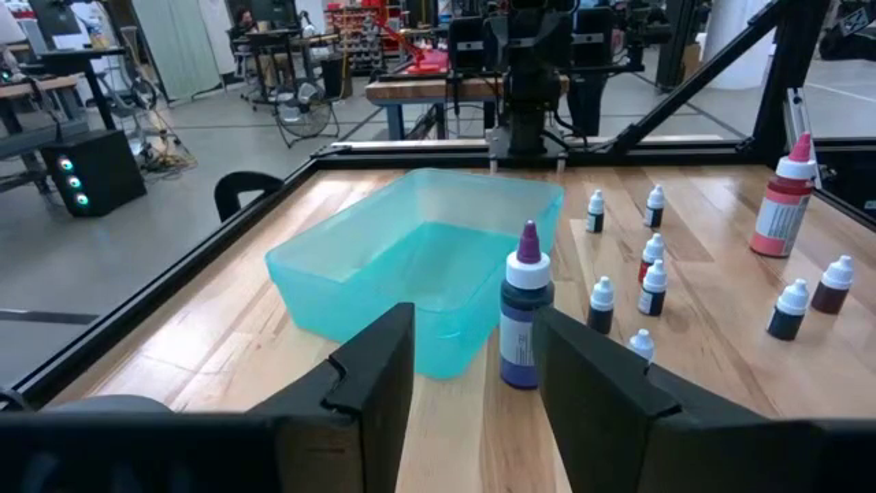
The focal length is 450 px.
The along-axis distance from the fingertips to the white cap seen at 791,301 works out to 0.20 m.
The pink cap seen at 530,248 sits 0.17 m from the gripper's fingertips.
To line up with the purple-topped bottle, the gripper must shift right.
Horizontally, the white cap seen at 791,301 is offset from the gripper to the right.
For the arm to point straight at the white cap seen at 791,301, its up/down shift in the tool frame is 0.09 m down.
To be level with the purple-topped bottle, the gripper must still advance 0.15 m.
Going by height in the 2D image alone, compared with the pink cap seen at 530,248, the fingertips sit lower.
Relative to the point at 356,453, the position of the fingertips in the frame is higher.
